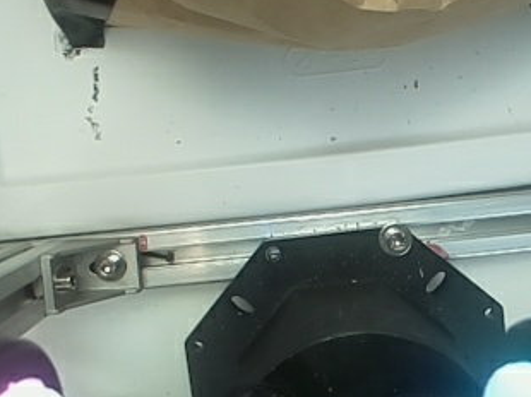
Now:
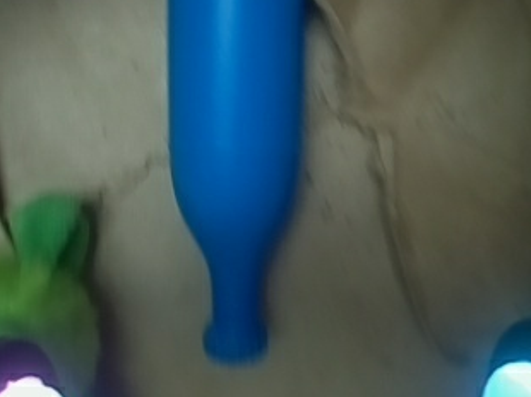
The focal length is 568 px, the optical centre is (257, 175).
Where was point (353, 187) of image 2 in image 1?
out of view
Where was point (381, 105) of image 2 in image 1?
out of view
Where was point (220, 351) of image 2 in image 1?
out of view
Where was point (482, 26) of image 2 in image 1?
out of view
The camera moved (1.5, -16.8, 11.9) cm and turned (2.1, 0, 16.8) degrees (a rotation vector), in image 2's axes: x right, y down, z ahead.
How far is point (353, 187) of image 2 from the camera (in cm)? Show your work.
In image 1: out of view, so can't triangulate
Estimated depth ~ 15.9 cm
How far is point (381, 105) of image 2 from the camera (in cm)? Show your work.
In image 1: out of view, so can't triangulate
Estimated depth ~ 15.5 cm
